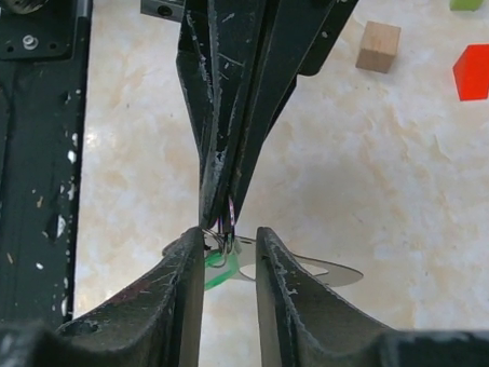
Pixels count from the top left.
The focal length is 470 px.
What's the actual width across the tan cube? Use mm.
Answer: 32 mm
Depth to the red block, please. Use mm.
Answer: 400 mm
